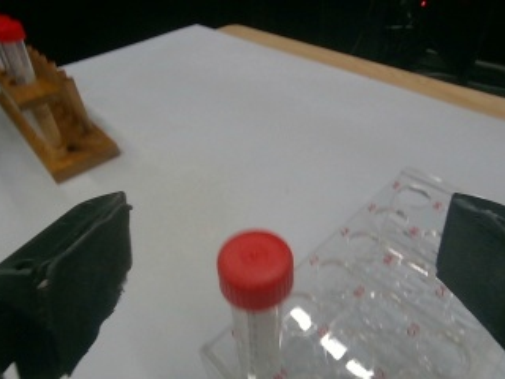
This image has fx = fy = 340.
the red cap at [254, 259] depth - 92 millimetres
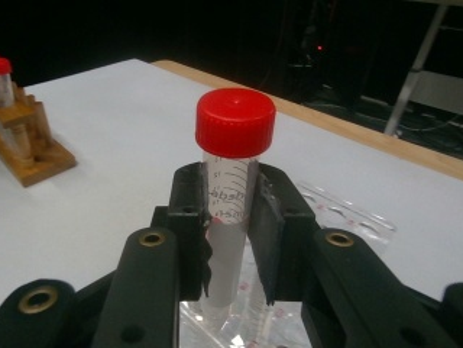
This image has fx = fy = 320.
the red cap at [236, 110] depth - 65 millimetres
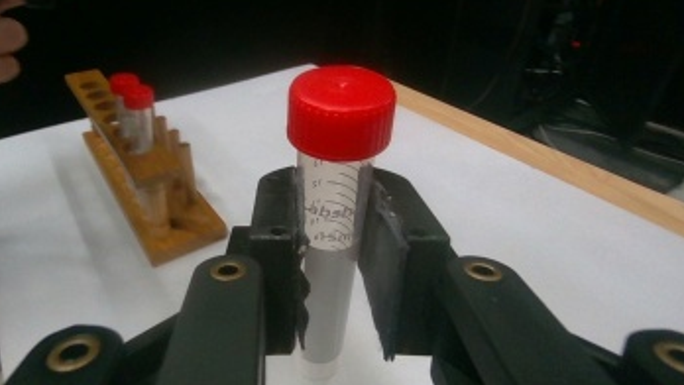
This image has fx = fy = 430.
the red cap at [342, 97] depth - 67 millimetres
